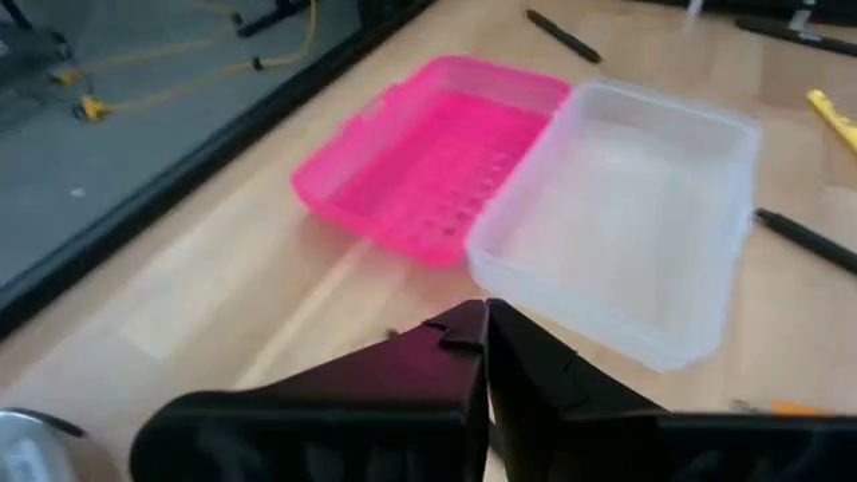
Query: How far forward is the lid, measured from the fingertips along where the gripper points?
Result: 9.7 inches
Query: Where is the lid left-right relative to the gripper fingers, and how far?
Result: 0.5 inches left
